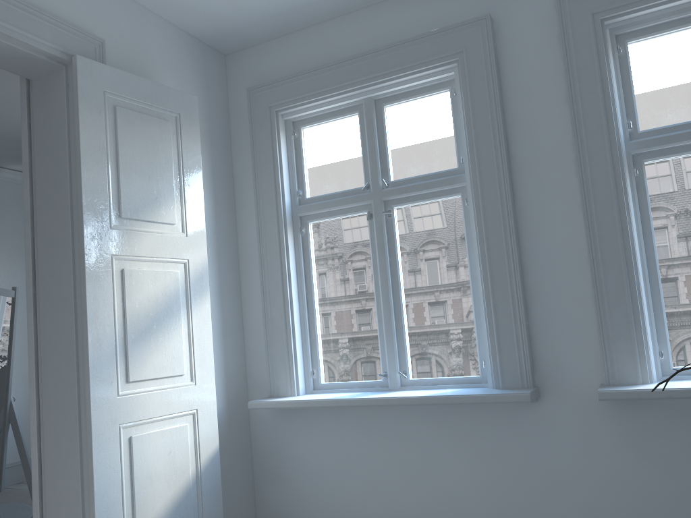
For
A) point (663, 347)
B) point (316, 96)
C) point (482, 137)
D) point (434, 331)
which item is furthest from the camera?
point (316, 96)

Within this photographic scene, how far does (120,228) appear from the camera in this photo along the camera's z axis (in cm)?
263

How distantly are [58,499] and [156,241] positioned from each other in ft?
3.82

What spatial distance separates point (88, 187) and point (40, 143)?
13.7 inches

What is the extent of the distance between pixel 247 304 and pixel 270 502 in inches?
44.1

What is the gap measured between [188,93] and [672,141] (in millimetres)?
2424

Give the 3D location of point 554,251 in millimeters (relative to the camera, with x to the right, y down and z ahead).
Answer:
(958, -86, 2744)

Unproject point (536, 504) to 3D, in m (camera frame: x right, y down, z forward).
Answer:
(0.87, 1.07, 2.72)

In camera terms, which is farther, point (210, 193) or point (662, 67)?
point (210, 193)

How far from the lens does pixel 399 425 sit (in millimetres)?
3030

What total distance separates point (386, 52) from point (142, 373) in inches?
78.2

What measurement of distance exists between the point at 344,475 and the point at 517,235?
153 centimetres

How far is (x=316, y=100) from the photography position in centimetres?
331

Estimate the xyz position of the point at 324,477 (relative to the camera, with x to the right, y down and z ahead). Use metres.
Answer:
(-0.11, 1.11, 3.20)

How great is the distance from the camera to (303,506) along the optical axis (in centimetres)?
325

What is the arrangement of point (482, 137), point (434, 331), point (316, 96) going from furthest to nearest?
point (316, 96) > point (434, 331) > point (482, 137)

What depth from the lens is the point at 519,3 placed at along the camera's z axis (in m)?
2.88

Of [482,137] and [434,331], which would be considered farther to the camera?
[434,331]

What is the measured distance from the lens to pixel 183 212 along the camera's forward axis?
292 centimetres

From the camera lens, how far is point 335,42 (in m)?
3.32

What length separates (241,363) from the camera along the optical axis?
343 cm

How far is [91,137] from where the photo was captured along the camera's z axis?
8.41 ft

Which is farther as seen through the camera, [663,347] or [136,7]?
[136,7]
